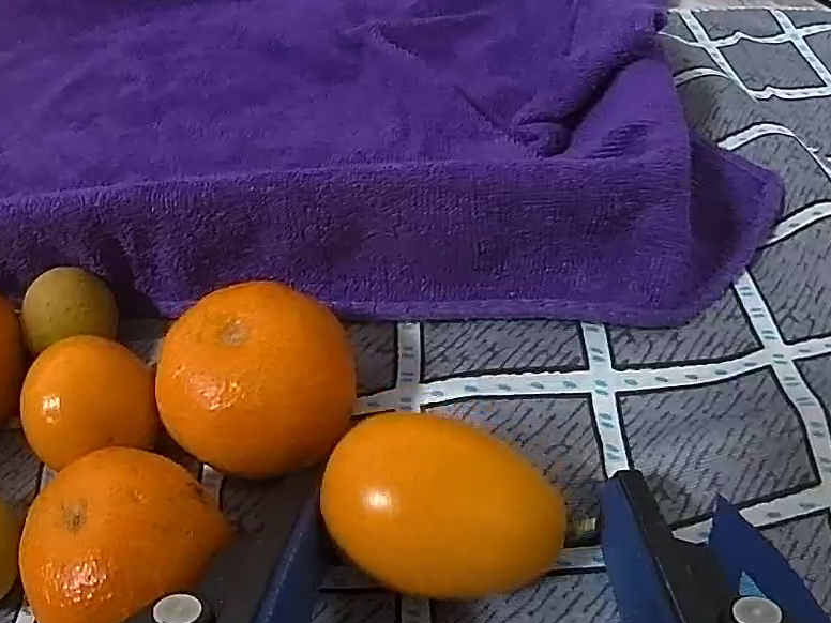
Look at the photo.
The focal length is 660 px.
(1) Would you need to add to the large oval orange fruit located at (123, 528)'s x-coordinate to reach the centre's x?
Solution: yes
(2) To bring the large oval orange fruit located at (123, 528) horizontally closer to the oval yellow fruit located at (439, 508), is moving it leftward in the image the wrong way?
Solution: yes
